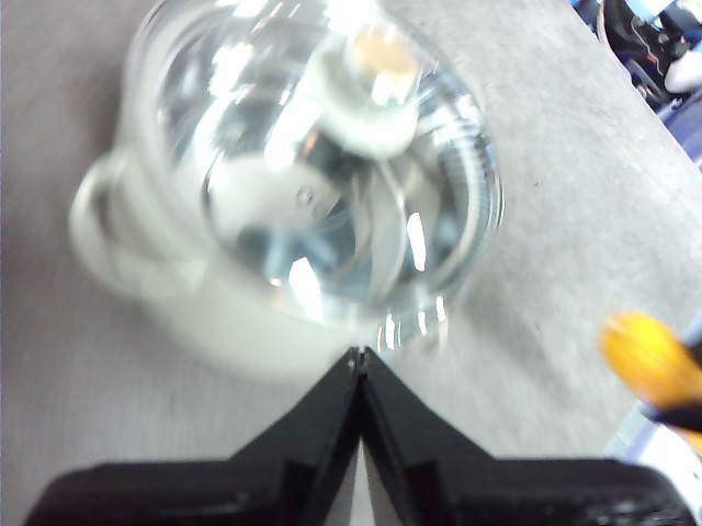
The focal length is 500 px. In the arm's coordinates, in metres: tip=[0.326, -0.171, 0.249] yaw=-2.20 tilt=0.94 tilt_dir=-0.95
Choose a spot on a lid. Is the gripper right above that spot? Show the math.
Lid: pixel (330, 186)
Spot straight below the gripper: (213, 473)
Error right in the image ~ 0.046 m
Error up in the image ~ 0.190 m
Image right, in the arm's axes = (cos(yaw), sin(yaw)) = (cos(-2.20), sin(-2.20)) = (-0.589, -0.808)
Image up, in the arm's axes = (-sin(yaw), cos(yaw)) = (0.808, -0.589)
Move = error right * image right + error up * image up = 0.046 * (-0.589, -0.808) + 0.190 * (0.808, -0.589) = (0.126, -0.149) m
Goal = tip + move = (0.326, -0.171) + (0.126, -0.149) = (0.452, -0.320) m
Length of the move = sqrt(0.126**2 + (-0.149)**2) = 0.195 m
Lined up (within 0.02 m)? 0.195 >= 0.02, so no
